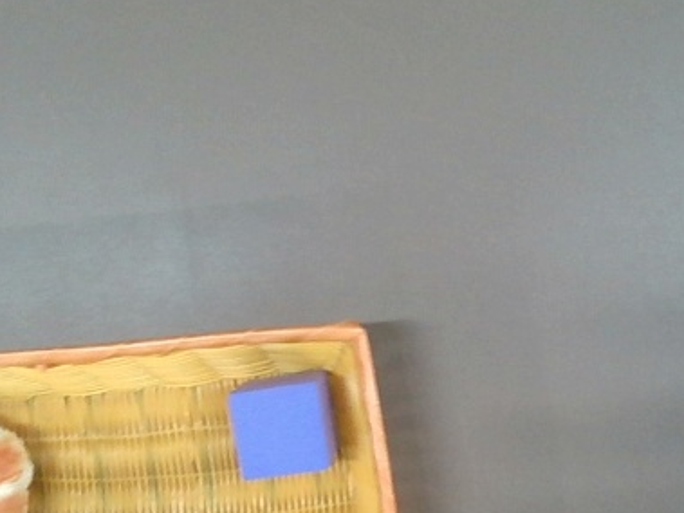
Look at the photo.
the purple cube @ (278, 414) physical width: 2.6 inches
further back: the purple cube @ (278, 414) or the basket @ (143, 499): the basket
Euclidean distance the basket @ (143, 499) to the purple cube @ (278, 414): 6.2 inches
